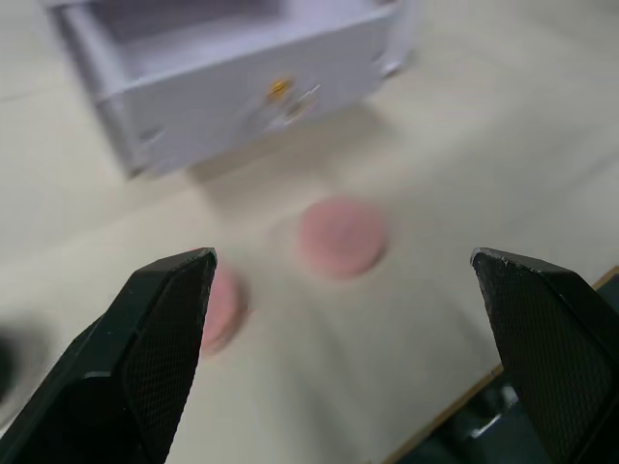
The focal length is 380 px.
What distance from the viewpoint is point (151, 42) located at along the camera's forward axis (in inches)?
8.79

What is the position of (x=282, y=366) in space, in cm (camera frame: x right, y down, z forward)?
(-1.3, 7.1, 19.8)

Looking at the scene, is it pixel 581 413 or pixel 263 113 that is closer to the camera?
pixel 581 413

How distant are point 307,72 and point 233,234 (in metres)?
0.112

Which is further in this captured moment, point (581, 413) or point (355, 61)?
point (355, 61)

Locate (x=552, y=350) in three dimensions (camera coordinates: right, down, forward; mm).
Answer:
(45, 22, 69)

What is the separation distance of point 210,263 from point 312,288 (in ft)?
0.442

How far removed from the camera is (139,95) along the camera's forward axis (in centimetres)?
15.4

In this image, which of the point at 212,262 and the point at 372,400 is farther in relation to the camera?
the point at 372,400

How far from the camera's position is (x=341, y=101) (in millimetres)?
222

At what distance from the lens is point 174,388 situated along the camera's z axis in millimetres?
73

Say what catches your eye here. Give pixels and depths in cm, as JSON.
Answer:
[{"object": "open drawer", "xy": [241, 72], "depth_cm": 17.2}]

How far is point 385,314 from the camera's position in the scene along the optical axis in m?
0.218

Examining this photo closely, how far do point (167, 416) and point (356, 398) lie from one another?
13.9cm

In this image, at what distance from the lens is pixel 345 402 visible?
189mm

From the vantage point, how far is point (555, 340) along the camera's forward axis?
0.224 ft

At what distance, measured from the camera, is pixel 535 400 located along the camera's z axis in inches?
2.90

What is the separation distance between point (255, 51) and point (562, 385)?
0.163 metres
